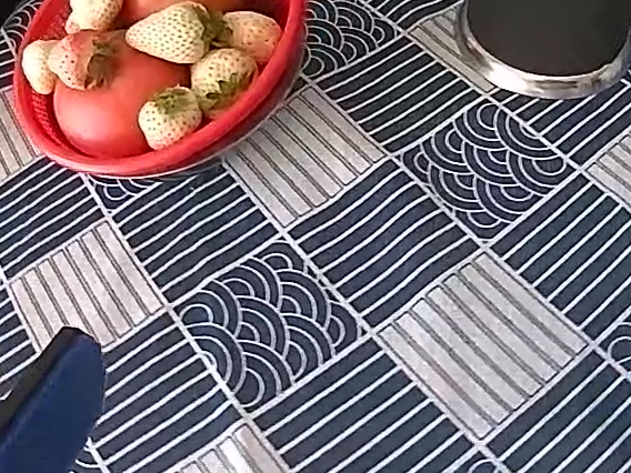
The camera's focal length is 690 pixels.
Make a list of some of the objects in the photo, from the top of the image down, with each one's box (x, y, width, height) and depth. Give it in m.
- white strawberry: [126, 1, 98, 65]; 0.328 m
- white strawberry: [223, 10, 59, 56]; 0.350 m
- red apple: [52, 31, 138, 128]; 0.332 m
- white strawberry: [21, 40, 37, 55]; 0.354 m
- white strawberry: [190, 49, 68, 68]; 0.332 m
- white strawberry: [138, 87, 65, 63]; 0.320 m

